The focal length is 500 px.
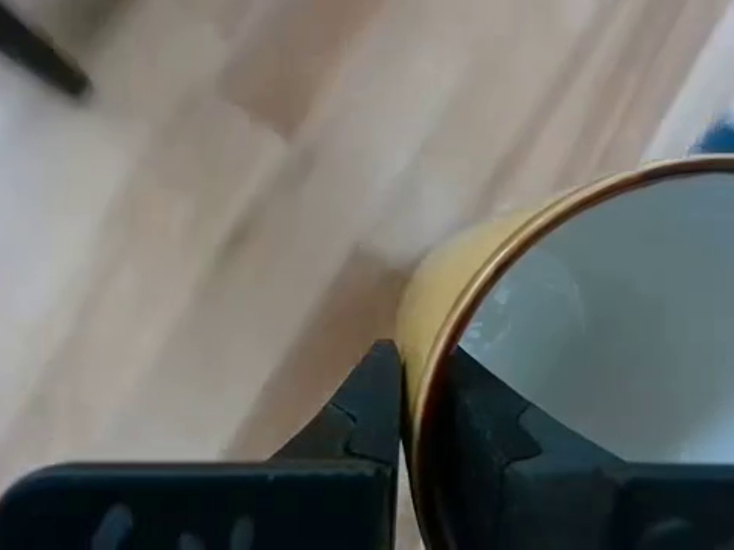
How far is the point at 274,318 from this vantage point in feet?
0.646

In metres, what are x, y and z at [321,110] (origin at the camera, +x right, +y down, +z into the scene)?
(-0.018, -0.067, 0.204)

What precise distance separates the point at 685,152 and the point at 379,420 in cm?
22.5

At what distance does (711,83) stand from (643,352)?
0.172 metres

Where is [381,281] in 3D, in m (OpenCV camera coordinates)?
(0.006, 0.003, 0.203)

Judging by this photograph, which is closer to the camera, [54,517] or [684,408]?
[54,517]

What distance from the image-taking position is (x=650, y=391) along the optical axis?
5.02 inches

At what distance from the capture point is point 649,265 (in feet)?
0.394

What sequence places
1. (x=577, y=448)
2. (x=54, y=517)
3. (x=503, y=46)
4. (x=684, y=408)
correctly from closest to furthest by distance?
(x=54, y=517) < (x=577, y=448) < (x=684, y=408) < (x=503, y=46)

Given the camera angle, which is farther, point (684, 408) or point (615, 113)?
point (615, 113)

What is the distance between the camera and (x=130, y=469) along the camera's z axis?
35 millimetres

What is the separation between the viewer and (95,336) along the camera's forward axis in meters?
0.188

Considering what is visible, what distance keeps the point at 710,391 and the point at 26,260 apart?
0.740ft

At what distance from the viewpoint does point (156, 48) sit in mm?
197

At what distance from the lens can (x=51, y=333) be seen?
0.611ft

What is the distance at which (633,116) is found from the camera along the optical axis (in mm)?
221

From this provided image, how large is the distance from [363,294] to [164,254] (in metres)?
0.079

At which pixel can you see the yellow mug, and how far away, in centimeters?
(617, 336), 13.1 centimeters
